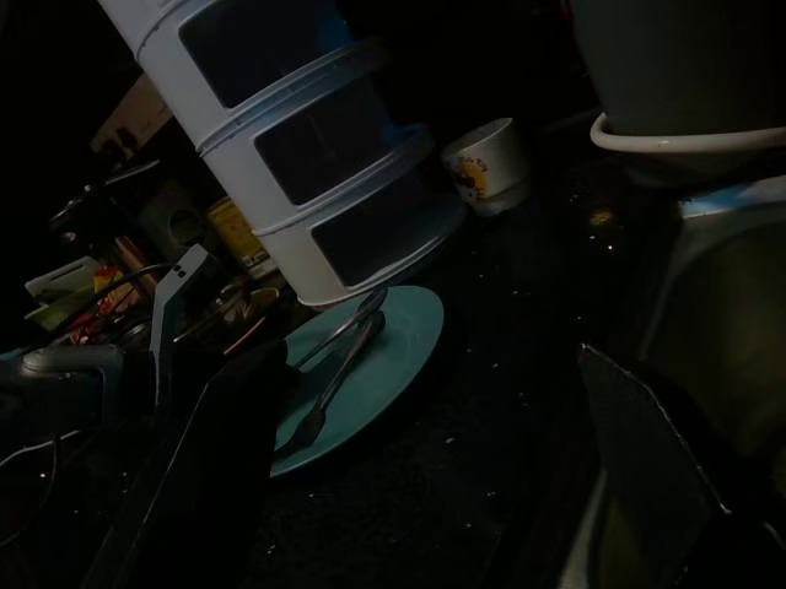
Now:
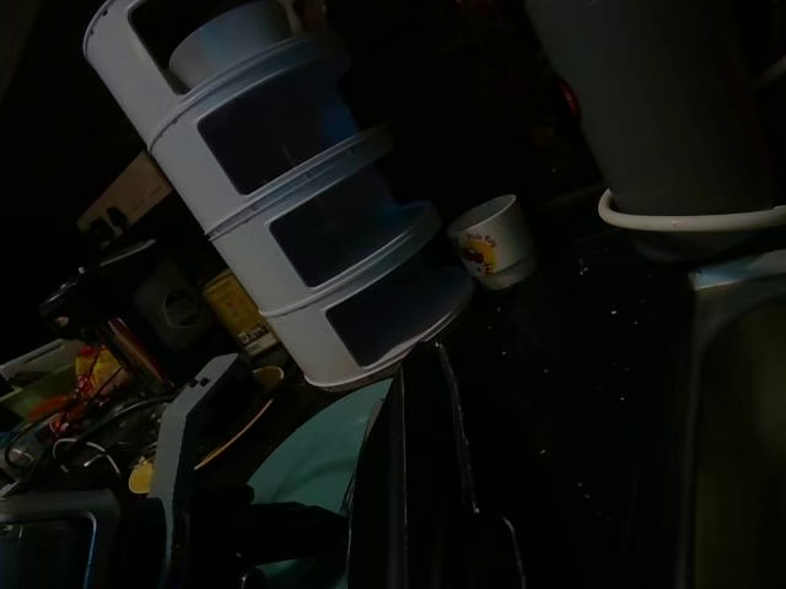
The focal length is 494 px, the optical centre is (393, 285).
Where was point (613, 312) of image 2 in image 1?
[591, 237]
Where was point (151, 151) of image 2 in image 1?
[138, 62]
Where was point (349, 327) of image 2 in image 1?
[335, 246]
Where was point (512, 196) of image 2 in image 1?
[508, 119]
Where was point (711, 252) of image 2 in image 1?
[701, 177]
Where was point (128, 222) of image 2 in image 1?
[138, 144]
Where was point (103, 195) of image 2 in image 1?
[112, 115]
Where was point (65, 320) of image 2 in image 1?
[73, 236]
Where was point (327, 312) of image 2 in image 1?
[312, 231]
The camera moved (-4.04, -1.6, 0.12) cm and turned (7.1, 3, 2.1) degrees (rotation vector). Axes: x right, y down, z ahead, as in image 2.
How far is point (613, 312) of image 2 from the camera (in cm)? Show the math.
Same point in image 1: (591, 237)
Lens distortion: small
Corrected for the turn = (591, 237) rotated by (-7.1, -3, -2.1) degrees = (560, 292)
Shift in x = 560 − 613 = -53 px
Pixels from centre = 560 − 393 = 167 px
Depth = (focal length × move right − pixels from centre × move ahead) / shift = (494 × (-4.04) − 167 × 0.12) / (-53) = (-1995.76 − 20.04) / (-53) = -2015.8 / (-53) = 38.0 cm
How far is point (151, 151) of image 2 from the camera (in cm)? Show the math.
Same point in image 1: (138, 62)
Lens distortion: small
Corrected for the turn = (138, 62) rotated by (-7.1, -3, -2.1) degrees = (110, 137)
Shift in x = 110 − 151 = -41 px
Pixels from centre = 110 − 393 = -283 px
Depth = (focal length × move right − pixels from centre × move ahead) / shift = (494 × (-4.04) − (-283) × 0.12) / (-41) = (-1995.76 − (-33.96)) / (-41) = -1961.8 / (-41) = 47.8 cm
